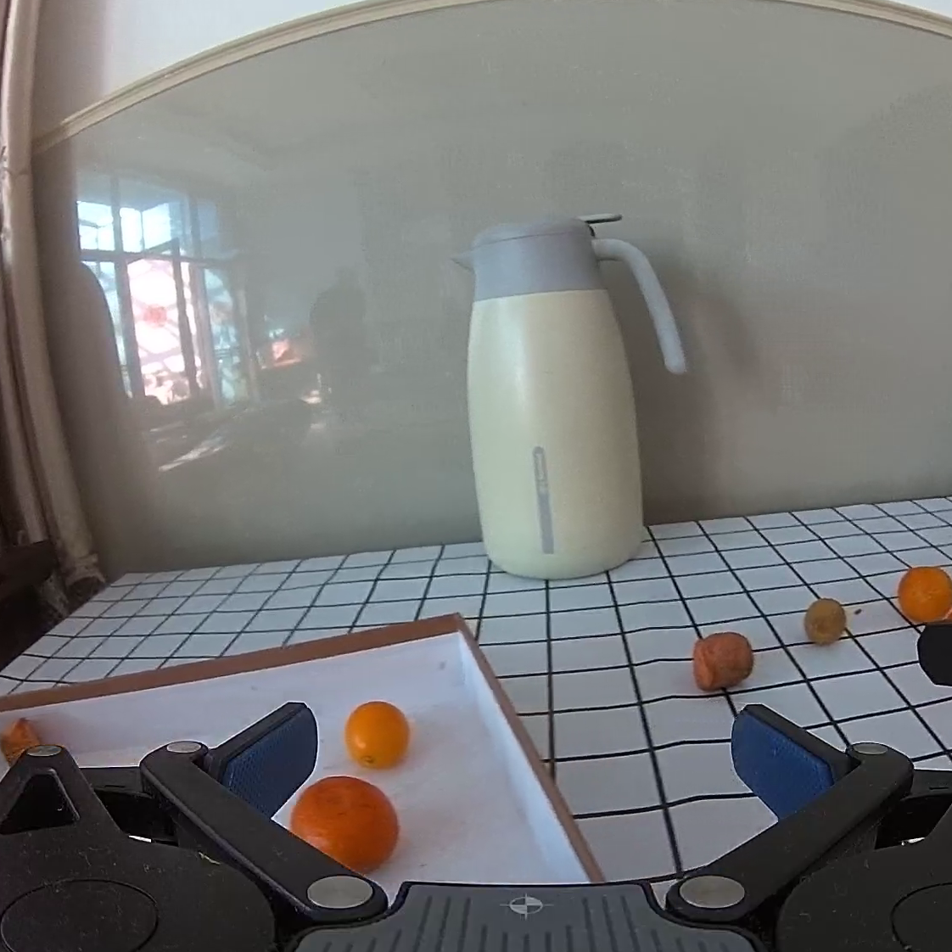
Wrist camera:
the smaller orange at column 377, row 735 - width (centimetres) = 3
measured distance the big orange at column 350, row 824 to the smaller orange at column 377, row 735 (centimetres) = 7
the big orange at column 350, row 824 vs the smaller orange at column 377, row 735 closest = big orange
